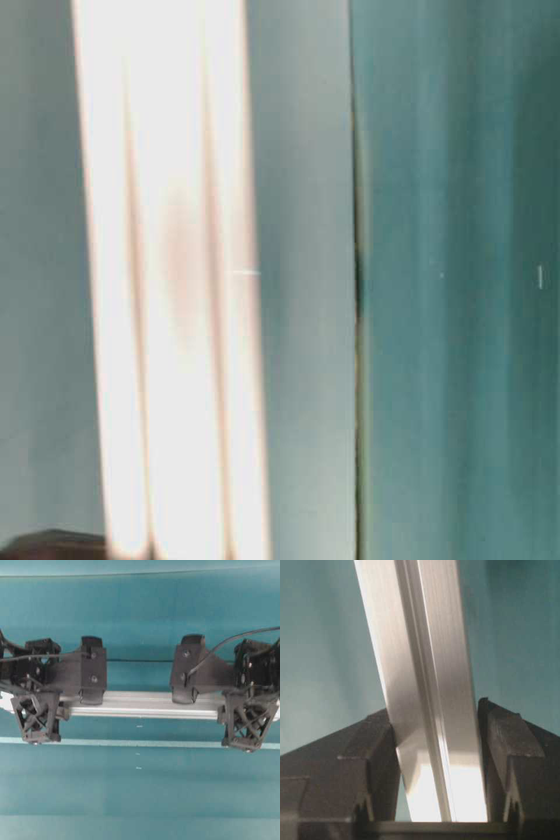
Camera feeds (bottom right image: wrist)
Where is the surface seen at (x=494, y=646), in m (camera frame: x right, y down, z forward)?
(0.068, -0.049, 0.348)

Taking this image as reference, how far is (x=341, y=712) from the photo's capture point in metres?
0.374

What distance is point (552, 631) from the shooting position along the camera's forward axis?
0.342 m

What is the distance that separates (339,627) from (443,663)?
24.1 cm

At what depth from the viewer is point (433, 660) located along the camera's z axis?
122mm

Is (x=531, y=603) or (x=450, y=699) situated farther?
(x=531, y=603)

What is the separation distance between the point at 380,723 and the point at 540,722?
28.9 centimetres

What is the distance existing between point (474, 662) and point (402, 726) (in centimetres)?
23.7

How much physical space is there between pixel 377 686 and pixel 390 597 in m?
0.252

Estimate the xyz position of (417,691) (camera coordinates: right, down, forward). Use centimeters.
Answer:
(-0.1, -0.3, 12.3)

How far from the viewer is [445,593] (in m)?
0.114

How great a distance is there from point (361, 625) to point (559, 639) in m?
0.180

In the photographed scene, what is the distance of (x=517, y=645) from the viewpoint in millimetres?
348

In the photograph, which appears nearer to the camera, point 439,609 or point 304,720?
point 439,609

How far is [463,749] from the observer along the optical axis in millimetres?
130

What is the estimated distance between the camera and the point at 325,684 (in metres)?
0.364

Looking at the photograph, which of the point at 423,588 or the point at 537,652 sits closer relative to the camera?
the point at 423,588

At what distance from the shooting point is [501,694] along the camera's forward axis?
36.9 cm

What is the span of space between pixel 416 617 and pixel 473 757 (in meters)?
0.051

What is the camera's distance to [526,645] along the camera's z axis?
13.68 inches

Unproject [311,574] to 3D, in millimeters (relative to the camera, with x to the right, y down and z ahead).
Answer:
(-91, -105, 322)
